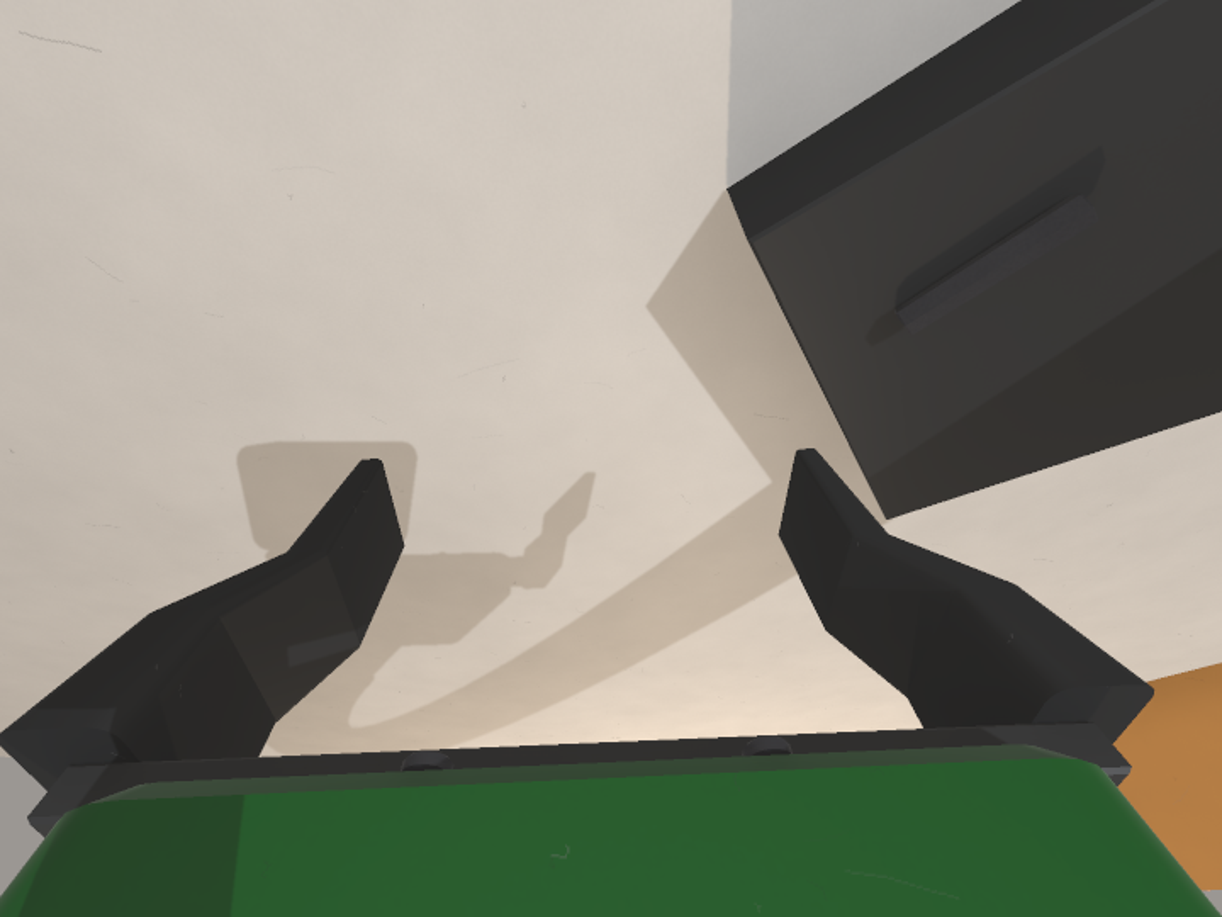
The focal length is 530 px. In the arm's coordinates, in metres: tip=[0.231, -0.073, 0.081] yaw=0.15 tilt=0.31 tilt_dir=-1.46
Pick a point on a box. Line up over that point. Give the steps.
Box: at (969, 185)
Going straight down, the gripper lands at: (591, 309)
Error right in the image ~ 0.078 m
Error up in the image ~ 0.048 m
Image right, in the arm's axes = (cos(yaw), sin(yaw)) = (cos(0.15), sin(0.15)) = (0.989, 0.149)
Image up, in the arm's axes = (-sin(yaw), cos(yaw)) = (-0.149, 0.989)
Move = error right * image right + error up * image up = 0.078 * (0.989, 0.149) + 0.048 * (-0.149, 0.989) = (0.070, 0.059) m
Target = tip + move = (0.231, -0.073) + (0.070, 0.059) = (0.301, -0.014) m
Distance to move = sqrt(0.070**2 + 0.059**2) = 0.092 m
Lined up to begin with (within 0.02 m)? 0.092 >= 0.02, so no
